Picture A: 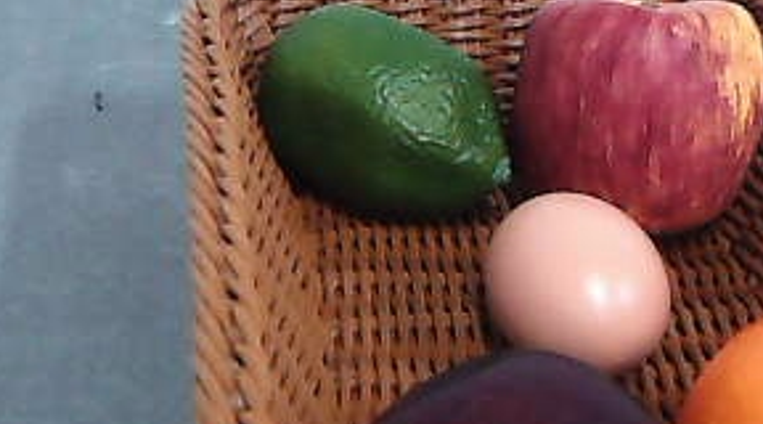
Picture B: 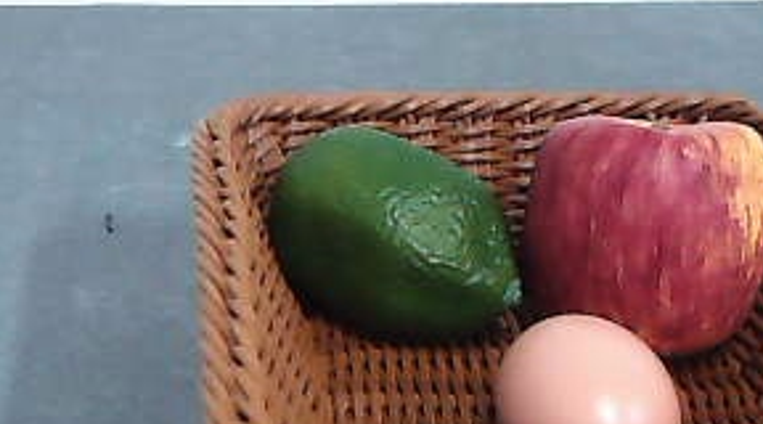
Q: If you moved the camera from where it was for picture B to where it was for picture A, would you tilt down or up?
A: Down
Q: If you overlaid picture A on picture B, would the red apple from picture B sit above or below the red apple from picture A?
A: Below
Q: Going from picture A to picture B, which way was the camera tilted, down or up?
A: Up
